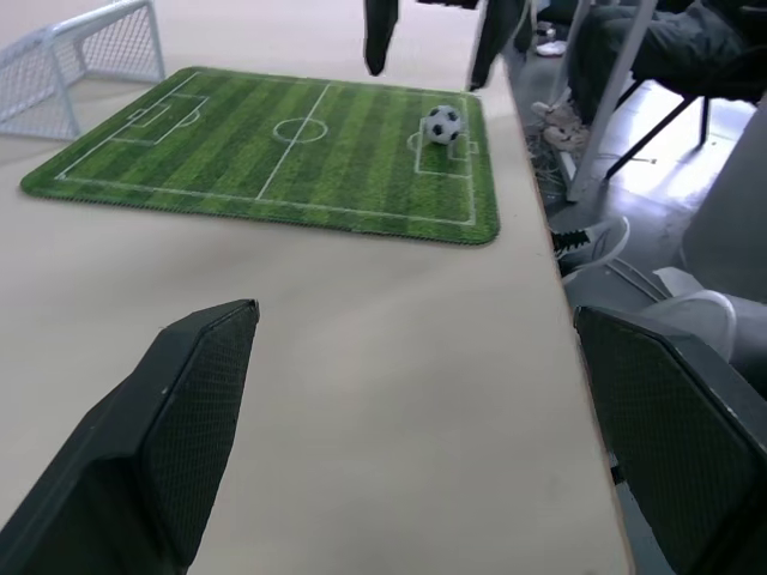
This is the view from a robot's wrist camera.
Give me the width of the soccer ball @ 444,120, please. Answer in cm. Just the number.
2.1
